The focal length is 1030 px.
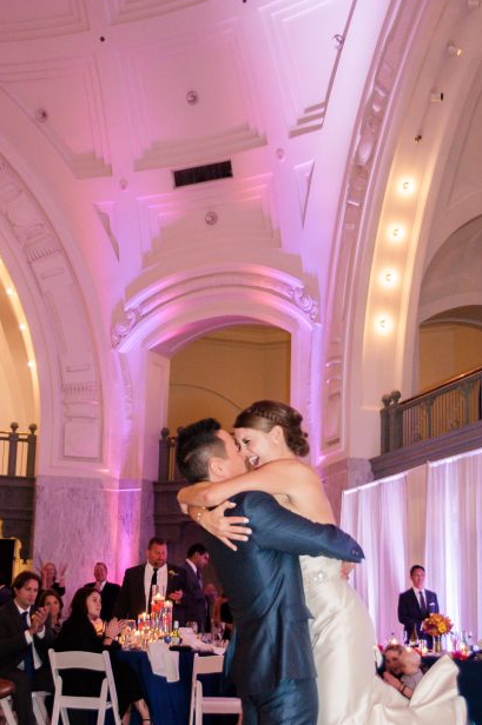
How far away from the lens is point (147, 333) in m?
19.0

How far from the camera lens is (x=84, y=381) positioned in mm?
18772

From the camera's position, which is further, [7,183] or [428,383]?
[428,383]

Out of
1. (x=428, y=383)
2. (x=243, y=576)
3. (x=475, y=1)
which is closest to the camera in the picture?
(x=243, y=576)

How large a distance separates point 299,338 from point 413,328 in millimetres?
2297

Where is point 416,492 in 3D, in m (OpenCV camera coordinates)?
(2.44, 1.81, 14.19)

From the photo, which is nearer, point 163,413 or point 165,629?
point 165,629

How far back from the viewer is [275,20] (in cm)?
1690

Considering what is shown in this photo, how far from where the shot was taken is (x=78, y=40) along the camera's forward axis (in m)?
18.1

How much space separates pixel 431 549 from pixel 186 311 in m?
7.15

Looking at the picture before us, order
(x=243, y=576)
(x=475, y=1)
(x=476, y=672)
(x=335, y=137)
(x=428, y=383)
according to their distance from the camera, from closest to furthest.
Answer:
(x=243, y=576) < (x=476, y=672) < (x=475, y=1) < (x=335, y=137) < (x=428, y=383)

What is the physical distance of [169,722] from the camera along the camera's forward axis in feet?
26.7

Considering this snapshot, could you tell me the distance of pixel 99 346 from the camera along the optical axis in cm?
1889

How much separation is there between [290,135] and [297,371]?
12.8 ft

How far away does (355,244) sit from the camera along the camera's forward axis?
16.0m

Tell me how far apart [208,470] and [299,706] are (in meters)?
0.84

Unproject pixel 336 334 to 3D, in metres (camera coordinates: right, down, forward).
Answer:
(1.51, -0.43, 16.34)

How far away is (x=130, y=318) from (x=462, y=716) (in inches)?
621

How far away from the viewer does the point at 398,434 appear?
15446 mm

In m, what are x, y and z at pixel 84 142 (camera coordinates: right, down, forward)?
(-2.78, -3.89, 18.77)

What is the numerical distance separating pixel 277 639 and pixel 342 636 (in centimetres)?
27

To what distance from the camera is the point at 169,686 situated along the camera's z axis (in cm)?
818
